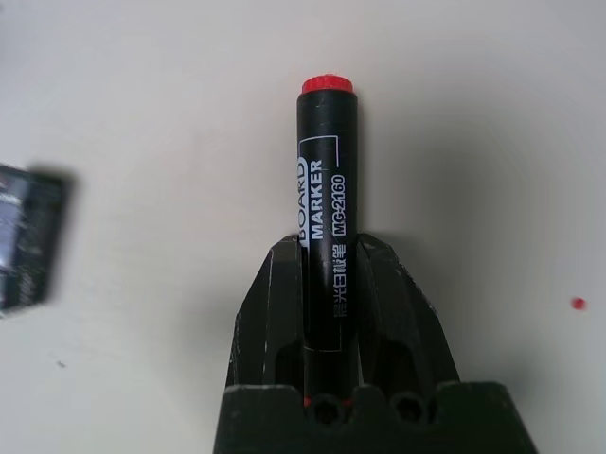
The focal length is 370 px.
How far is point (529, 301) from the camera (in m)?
0.130
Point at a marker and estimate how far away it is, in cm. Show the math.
Pixel: (327, 103)
Edge pixels: (299, 239), (355, 239)
Span in pixels = 355 - 299 = 56 px
Physical span: about 1.7 cm
Depth = focal length * physical span / span in pixels = 370 * 1.7 / 56 = 11.2 cm
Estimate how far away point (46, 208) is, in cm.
11.9
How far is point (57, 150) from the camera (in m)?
0.125
